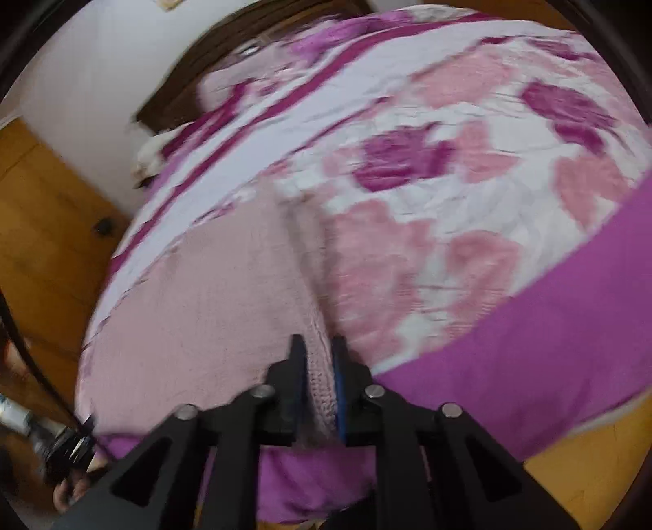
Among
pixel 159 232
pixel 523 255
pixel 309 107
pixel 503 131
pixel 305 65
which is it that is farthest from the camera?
pixel 305 65

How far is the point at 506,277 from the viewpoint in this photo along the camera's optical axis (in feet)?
0.303

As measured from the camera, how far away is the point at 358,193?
171 mm

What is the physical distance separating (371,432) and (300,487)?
85 millimetres

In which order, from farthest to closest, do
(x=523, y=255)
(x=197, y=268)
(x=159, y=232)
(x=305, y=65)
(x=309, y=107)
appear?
(x=305, y=65) > (x=159, y=232) > (x=309, y=107) > (x=197, y=268) > (x=523, y=255)

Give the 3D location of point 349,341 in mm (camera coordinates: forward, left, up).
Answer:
(128, -17, -32)

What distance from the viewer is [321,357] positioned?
112 millimetres

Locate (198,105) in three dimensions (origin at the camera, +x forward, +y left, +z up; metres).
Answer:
(1.384, 0.880, 1.306)

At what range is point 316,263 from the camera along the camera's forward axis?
16.0cm

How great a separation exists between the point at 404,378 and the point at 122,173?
270.4cm

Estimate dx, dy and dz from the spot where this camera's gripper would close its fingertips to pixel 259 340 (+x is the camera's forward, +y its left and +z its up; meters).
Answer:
(0.017, 0.035, -0.001)

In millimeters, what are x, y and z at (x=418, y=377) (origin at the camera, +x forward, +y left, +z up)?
(103, -48, -45)

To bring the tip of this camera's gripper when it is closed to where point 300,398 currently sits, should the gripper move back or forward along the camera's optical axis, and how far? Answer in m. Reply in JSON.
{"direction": "back", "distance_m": 0.050}

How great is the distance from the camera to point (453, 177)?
13.1cm

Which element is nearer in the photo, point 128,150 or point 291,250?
point 291,250

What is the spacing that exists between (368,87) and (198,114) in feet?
5.978

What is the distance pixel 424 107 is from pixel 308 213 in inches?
5.88

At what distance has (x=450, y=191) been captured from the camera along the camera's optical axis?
0.421 feet

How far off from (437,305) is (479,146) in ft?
0.378

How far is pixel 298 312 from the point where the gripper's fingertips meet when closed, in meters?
0.024

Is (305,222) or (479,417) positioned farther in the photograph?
(305,222)

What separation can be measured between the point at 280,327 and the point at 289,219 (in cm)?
8.9

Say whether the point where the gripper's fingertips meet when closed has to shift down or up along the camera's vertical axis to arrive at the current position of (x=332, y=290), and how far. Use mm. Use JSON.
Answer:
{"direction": "up", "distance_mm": 30}

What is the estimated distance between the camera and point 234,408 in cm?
6.7

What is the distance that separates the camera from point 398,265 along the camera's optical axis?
5.12 inches

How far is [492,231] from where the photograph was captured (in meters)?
0.104

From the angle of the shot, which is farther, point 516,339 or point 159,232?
point 159,232
